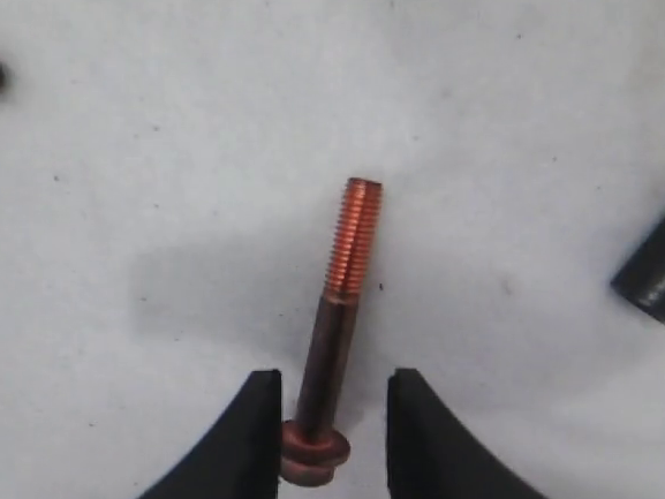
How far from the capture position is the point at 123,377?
0.498ft

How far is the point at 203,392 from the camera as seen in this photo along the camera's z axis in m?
0.154

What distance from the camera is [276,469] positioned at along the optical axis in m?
0.096

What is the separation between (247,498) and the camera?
69 millimetres

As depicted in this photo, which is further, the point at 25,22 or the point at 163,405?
the point at 163,405

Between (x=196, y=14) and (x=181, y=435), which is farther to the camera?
(x=181, y=435)

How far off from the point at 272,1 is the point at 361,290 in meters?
0.075

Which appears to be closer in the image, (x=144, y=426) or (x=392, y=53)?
(x=392, y=53)

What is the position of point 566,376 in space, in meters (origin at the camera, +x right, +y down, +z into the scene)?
(0.065, 0.035, 0.160)

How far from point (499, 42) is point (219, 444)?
0.363 feet

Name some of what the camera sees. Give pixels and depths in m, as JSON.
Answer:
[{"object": "loose sleeve", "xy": [664, 271], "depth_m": 0.140}, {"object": "copper-coloured bolt", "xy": [345, 262], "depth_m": 0.135}]

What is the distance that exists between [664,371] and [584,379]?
23 millimetres

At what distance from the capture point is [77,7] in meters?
0.128

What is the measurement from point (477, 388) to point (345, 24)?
4.05 inches

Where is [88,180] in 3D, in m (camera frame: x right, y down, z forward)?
(-0.060, -0.017, 0.138)

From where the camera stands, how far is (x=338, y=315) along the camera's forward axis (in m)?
0.136

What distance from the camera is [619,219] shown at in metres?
0.149

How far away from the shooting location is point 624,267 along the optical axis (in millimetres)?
150
